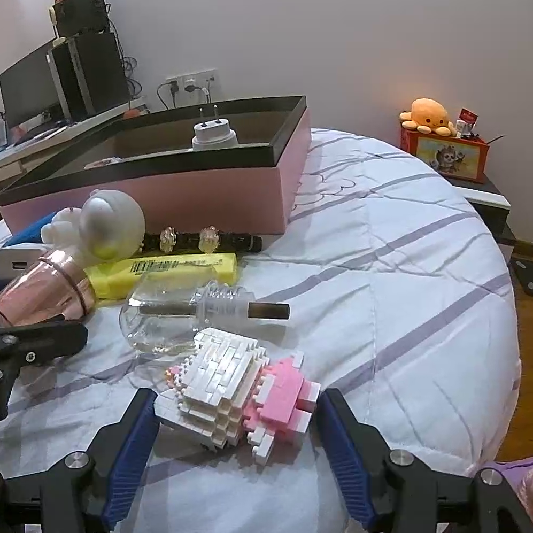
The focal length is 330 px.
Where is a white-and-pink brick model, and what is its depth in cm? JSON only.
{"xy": [226, 391], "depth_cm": 10.2}
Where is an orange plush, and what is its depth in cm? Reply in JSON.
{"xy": [429, 116], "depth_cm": 81.4}
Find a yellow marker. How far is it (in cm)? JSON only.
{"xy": [114, 280], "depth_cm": 17.6}
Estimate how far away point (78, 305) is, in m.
0.161
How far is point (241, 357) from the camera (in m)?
0.112
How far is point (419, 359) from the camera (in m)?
0.119
